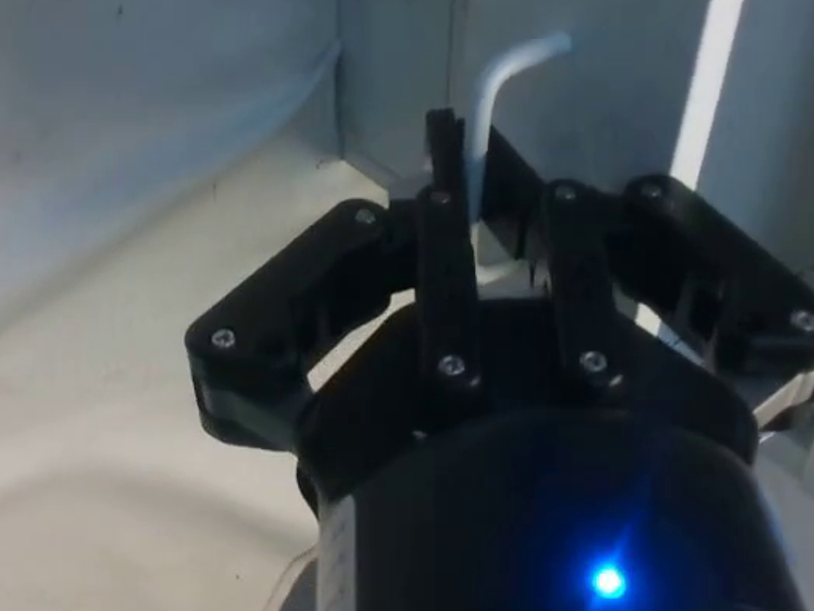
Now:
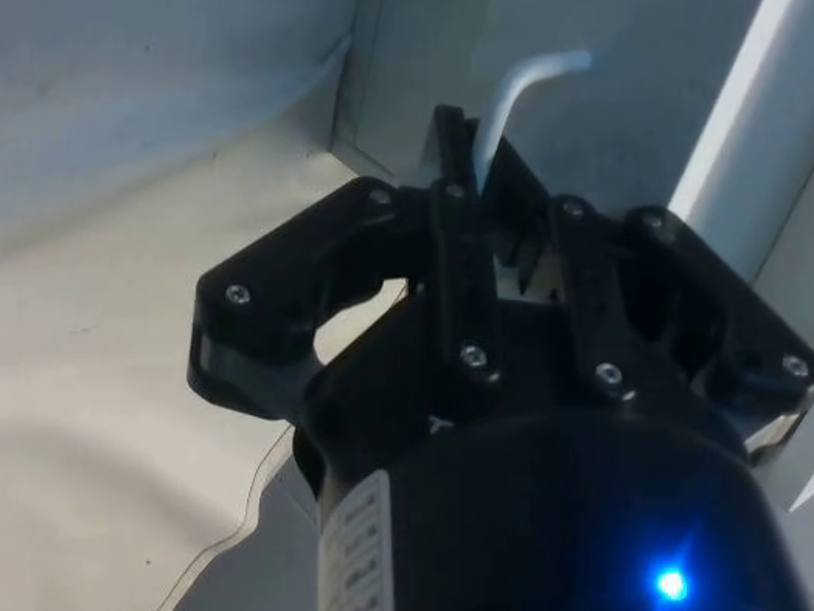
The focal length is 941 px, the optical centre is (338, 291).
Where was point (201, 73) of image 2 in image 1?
[180, 110]
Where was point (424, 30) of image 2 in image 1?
[401, 27]
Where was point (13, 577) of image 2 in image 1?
[100, 608]
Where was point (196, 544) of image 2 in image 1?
[284, 556]
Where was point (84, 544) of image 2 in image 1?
[166, 570]
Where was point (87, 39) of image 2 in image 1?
[52, 99]
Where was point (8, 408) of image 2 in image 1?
[57, 455]
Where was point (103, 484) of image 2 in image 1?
[172, 512]
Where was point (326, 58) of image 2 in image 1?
[315, 69]
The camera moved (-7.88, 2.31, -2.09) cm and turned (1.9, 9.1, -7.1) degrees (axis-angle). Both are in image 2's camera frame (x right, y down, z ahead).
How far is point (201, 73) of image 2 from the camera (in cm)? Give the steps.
Same point in image 1: (180, 110)
Lens distortion: small
With the camera's turn undone = (180, 110) rotated by (-1.9, -9.1, 7.1) degrees = (46, 108)
Disparity in x = 46 - 201 = -155 px
Pixels from centre = 46 - 338 = -292 px
Depth = (focal length * move right - pixels from centre * move ahead) / disparity = (941 * (-7.88) - (-292) * (-2.09)) / (-155) = (-7415.08 - 610.28) / (-155) = -8025.36 / (-155) = 51.8 cm
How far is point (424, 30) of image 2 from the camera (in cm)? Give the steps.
Same point in image 1: (401, 27)
Lens distortion: small
With the camera's turn undone = (401, 27) rotated by (-1.9, -9.1, 7.1) degrees = (282, 61)
Disparity in x = 282 - 424 = -142 px
Pixels from centre = 282 - 338 = -56 px
Depth = (focal length * move right - pixels from centre * move ahead) / disparity = (941 * (-7.88) - (-56) * (-2.09)) / (-142) = (-7415.08 - 117.04) / (-142) = -7532.12 / (-142) = 53.0 cm
